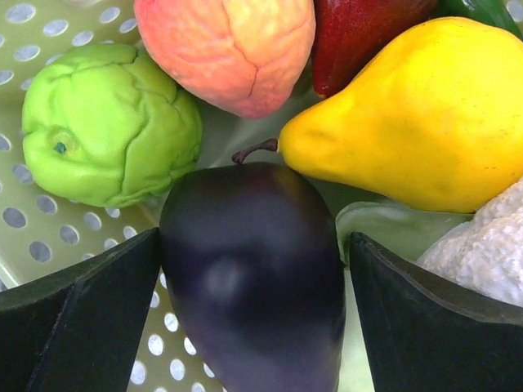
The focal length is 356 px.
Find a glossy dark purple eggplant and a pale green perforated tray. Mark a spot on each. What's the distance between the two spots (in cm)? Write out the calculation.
Glossy dark purple eggplant: pixel (248, 270), depth ~ 11.6 cm
Pale green perforated tray: pixel (3, 221), depth ~ 11.6 cm
Offset across the image ~ 8.3 cm
Depth offset = 11.6 - 11.6 = 0.0 cm
Straight-line distance = sqrt(offset across the image**2 + depth offset**2) = sqrt(8.3**2 + 0.0**2) = 8.3 cm
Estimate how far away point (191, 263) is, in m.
0.120
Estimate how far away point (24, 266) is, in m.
0.114
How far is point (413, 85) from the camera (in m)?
0.104
